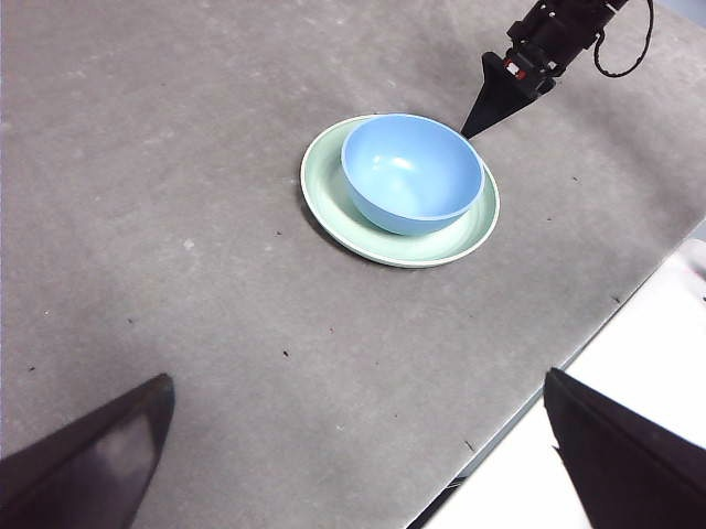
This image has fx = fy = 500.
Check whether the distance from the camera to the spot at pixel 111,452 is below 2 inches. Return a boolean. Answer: False
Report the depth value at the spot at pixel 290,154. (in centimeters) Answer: 52.9 centimeters
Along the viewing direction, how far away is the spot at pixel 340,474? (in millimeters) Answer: 356 millimeters
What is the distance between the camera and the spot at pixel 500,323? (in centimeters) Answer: 44.9 centimeters
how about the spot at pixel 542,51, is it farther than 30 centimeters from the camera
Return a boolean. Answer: True
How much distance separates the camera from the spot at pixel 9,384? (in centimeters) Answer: 35.8 centimeters
